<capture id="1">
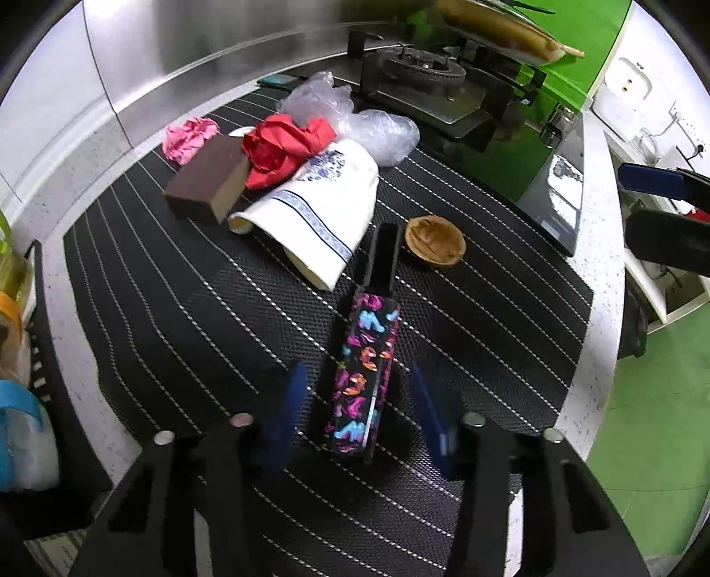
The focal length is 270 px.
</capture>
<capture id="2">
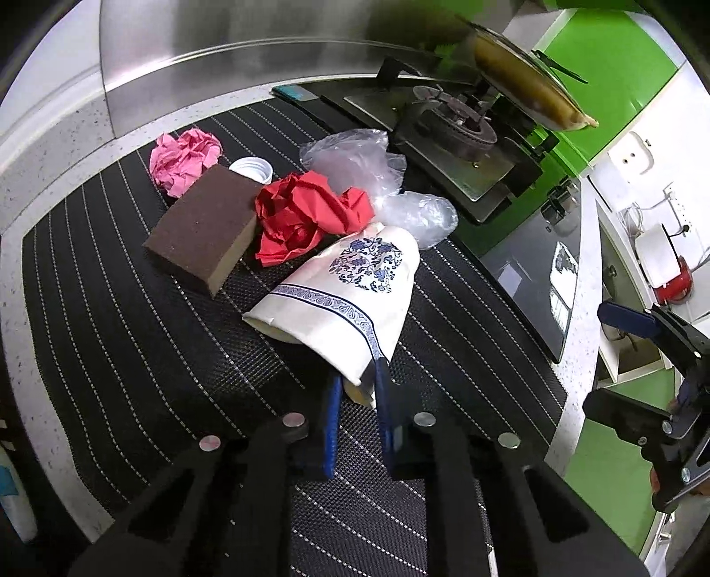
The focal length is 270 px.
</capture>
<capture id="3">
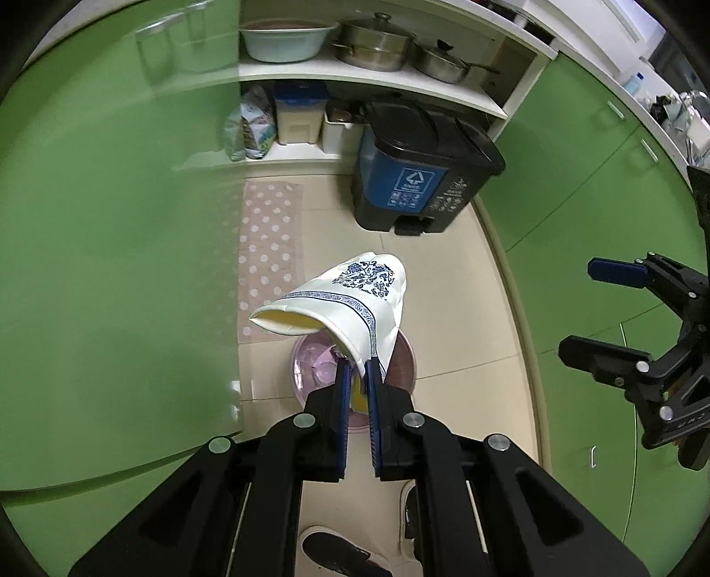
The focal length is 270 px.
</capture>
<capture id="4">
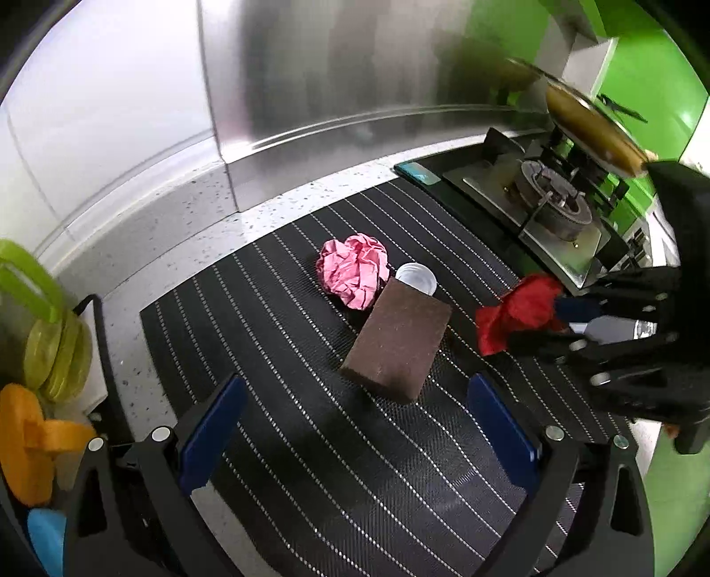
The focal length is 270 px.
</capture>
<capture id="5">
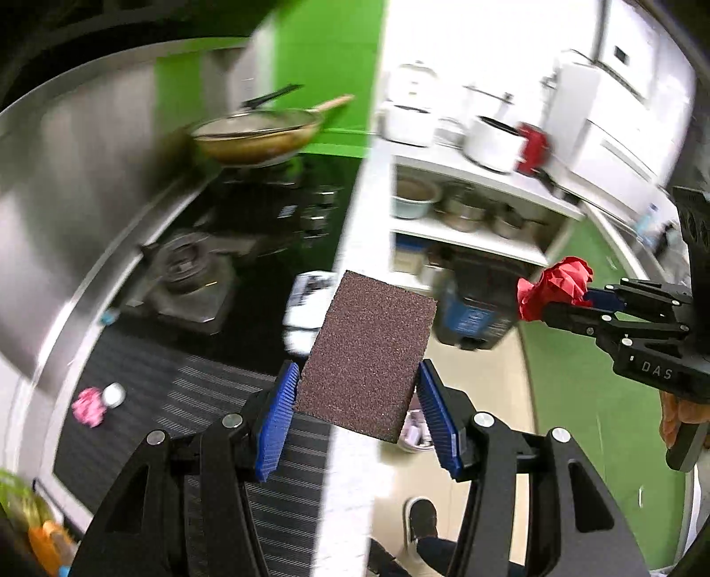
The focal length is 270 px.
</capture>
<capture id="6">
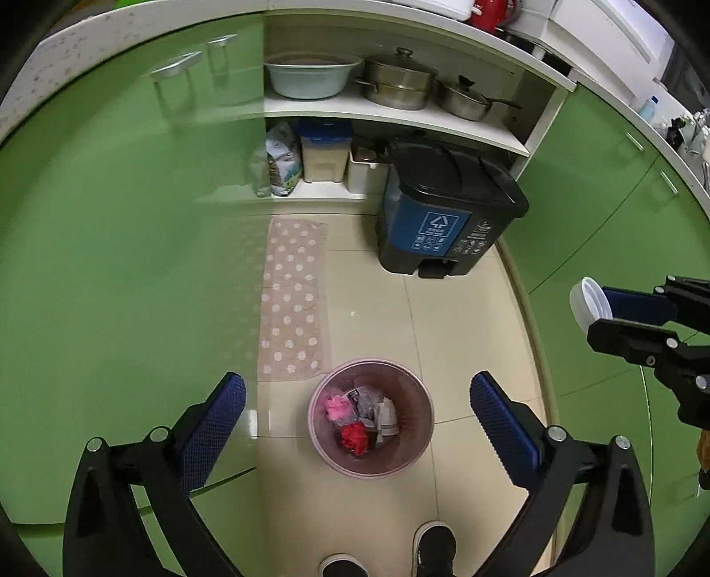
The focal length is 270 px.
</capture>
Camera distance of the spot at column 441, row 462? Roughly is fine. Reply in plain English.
Depth: 647 mm.
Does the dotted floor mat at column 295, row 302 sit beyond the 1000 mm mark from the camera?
no
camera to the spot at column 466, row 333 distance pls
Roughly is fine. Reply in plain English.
I'd estimate 854 mm.
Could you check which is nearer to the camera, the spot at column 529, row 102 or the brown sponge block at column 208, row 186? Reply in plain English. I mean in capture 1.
The brown sponge block at column 208, row 186 is nearer.
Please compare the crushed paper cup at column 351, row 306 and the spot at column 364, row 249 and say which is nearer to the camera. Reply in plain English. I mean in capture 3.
Looks like the crushed paper cup at column 351, row 306.
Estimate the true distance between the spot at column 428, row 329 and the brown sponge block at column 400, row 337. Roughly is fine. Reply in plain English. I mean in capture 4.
Roughly 20 mm in a straight line.
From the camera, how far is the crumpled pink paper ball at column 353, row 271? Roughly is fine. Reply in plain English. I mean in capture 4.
187 mm, roughly.
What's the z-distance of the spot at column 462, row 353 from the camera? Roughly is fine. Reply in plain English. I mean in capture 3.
That's 811 mm.
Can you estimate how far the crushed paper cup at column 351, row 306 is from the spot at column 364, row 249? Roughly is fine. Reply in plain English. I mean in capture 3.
My estimate is 771 mm.
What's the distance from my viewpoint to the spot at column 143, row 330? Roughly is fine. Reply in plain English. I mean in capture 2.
The spot at column 143, row 330 sits about 114 mm away.
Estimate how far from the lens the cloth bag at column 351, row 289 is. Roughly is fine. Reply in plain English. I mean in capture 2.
About 119 mm from the camera.
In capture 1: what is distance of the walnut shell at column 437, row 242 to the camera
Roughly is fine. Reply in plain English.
The walnut shell at column 437, row 242 sits about 157 mm away.
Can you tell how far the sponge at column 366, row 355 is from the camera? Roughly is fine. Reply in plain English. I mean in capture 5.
Estimated at 115 mm.
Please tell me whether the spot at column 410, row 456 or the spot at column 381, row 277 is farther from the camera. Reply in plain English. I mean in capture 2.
Farther: the spot at column 381, row 277
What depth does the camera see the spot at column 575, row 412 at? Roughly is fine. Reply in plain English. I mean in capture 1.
Close to 135 mm.
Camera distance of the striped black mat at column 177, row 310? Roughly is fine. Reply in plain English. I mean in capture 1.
That's 138 mm.
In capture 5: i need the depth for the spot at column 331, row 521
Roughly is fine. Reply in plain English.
223 mm, roughly.
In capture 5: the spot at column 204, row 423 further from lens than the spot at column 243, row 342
no
